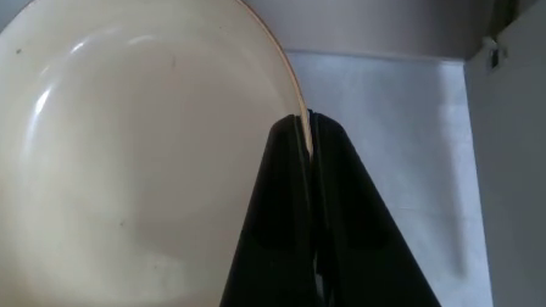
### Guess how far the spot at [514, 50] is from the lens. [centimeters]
46.7

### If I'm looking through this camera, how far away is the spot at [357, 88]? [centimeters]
73.8

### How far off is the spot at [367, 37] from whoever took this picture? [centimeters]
64.9

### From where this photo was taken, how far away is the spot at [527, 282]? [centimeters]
47.4

